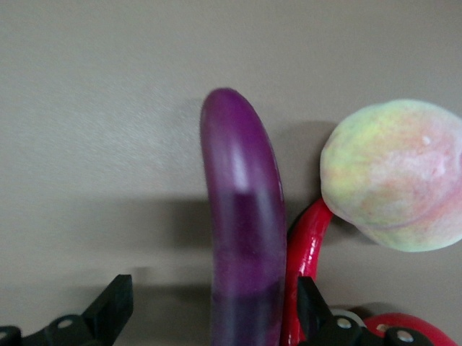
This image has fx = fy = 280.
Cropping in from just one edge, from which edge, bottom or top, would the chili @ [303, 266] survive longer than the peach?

top

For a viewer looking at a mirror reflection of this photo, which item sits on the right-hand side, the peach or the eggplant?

the eggplant

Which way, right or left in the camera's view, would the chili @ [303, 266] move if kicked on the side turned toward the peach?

left

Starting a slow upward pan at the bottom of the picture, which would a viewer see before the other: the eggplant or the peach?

the eggplant

